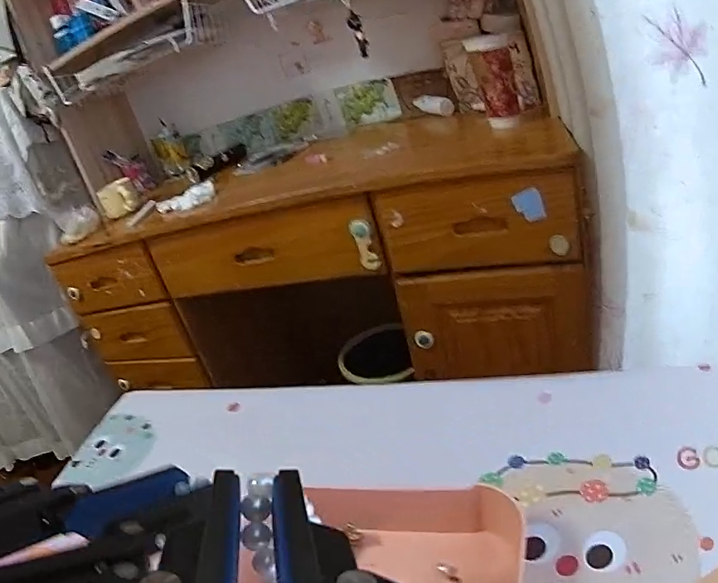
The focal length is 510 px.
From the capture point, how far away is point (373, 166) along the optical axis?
87.5 centimetres

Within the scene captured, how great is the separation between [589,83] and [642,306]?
0.859 ft

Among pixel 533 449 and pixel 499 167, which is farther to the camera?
pixel 499 167

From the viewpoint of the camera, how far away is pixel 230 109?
4.411 feet

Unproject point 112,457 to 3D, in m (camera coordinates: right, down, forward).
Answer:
(-0.245, 0.166, 0.448)

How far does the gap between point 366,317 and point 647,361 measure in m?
0.99

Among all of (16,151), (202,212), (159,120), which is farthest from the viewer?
(159,120)

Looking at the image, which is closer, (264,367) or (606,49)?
(606,49)

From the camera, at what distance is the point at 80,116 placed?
120.1 centimetres

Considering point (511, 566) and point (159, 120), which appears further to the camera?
point (159, 120)

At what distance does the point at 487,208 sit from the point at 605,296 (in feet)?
0.75

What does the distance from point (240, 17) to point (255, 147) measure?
1.245 feet

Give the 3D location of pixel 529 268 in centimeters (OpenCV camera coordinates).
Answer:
(28.2, -4.3, 80.5)

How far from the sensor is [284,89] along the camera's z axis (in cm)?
128.8

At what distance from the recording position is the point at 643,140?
368mm

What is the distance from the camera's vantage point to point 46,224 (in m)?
1.18

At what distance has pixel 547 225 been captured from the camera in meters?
0.76

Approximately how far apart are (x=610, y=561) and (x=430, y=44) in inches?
45.44

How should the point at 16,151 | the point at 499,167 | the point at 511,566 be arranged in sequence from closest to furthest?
the point at 511,566 → the point at 499,167 → the point at 16,151

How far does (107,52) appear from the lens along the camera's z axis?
1.10 m

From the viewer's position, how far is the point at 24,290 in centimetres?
112.2

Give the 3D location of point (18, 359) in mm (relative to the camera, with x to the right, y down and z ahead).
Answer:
(-937, 172, 1171)
